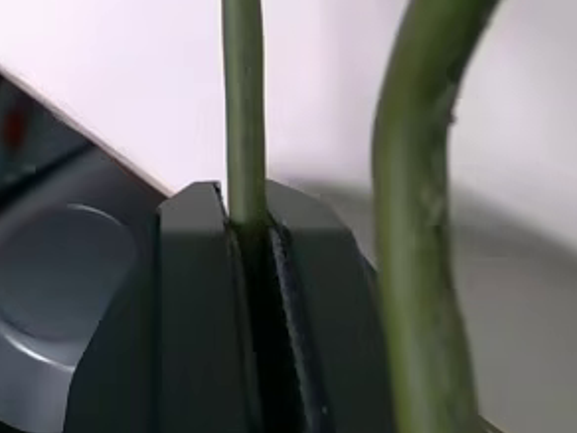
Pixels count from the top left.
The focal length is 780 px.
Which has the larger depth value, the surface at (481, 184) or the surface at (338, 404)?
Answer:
The surface at (481, 184).
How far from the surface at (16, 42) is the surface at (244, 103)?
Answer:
Approximately 72 millimetres.
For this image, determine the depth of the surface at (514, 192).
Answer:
Approximately 112 millimetres.
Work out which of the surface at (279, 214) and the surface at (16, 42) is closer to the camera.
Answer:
The surface at (279, 214).
